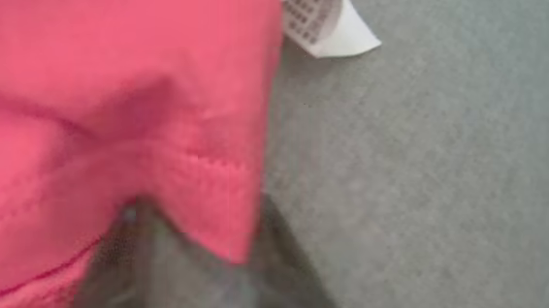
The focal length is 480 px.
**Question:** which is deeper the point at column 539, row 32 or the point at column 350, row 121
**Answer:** The point at column 539, row 32

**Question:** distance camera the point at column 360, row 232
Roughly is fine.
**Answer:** 125 millimetres

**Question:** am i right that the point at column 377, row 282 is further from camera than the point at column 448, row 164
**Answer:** No

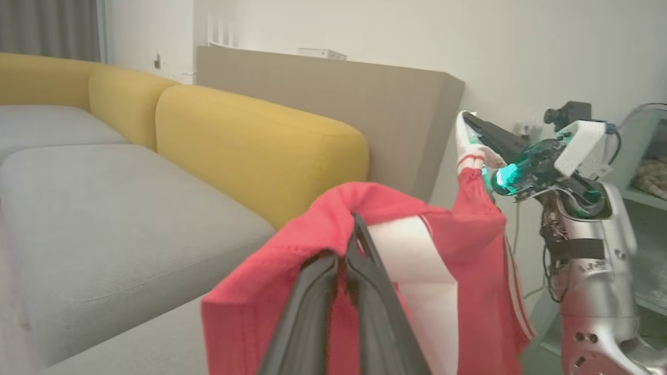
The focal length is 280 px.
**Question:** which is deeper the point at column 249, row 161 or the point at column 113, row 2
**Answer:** The point at column 113, row 2

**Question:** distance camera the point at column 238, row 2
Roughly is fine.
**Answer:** 1787 millimetres

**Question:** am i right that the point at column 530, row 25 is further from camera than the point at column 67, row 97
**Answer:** No

